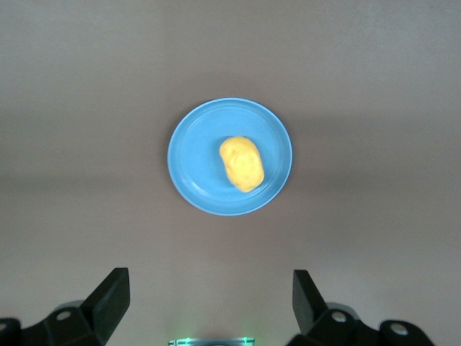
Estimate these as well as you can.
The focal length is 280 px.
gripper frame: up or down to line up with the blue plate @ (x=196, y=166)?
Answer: up
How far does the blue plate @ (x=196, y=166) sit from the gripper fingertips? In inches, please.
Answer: approx. 12.2 in
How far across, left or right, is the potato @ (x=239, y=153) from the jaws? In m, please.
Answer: right by 0.024 m
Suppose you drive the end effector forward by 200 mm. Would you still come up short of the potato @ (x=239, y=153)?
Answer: yes
